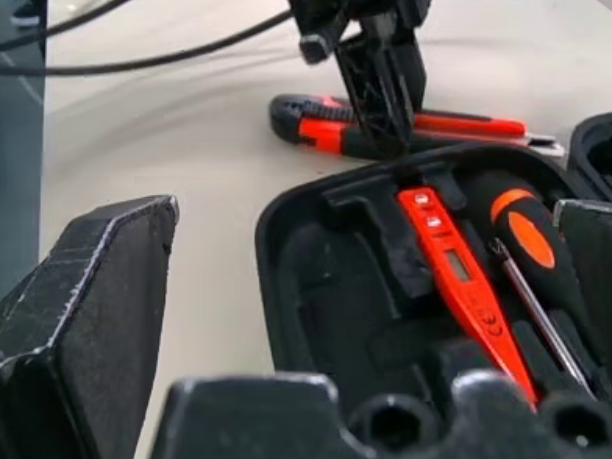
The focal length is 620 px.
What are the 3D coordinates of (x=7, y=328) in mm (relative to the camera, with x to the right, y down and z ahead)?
(-29, 10, 62)

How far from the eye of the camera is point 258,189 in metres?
0.310

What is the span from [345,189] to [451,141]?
0.236 ft

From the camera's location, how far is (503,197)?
0.262 m

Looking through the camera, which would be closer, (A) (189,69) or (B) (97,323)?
(B) (97,323)

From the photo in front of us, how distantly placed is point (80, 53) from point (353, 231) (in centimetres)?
24.5

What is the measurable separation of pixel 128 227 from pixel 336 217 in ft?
0.626

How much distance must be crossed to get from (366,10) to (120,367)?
8.84 inches

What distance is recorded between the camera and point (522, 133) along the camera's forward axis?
0.313 meters

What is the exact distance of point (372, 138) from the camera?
29.6cm

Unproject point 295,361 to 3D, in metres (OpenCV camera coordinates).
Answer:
(-0.003, 0.045, 0.217)

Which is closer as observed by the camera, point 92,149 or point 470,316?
point 470,316

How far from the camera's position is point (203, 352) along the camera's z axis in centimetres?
24.9

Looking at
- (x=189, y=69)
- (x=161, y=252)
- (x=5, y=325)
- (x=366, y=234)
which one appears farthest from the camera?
(x=189, y=69)

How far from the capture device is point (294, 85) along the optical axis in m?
0.367

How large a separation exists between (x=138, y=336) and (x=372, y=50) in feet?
0.705

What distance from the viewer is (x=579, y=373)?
21.0 cm

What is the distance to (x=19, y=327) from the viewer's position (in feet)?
0.202

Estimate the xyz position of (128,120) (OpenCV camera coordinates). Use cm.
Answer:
(-10.0, -6.2, 35.3)

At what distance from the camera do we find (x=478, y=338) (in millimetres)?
221

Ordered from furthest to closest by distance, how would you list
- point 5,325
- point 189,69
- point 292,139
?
point 189,69 > point 292,139 > point 5,325

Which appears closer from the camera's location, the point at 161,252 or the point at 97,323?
the point at 97,323

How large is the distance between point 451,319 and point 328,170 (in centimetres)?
10.8
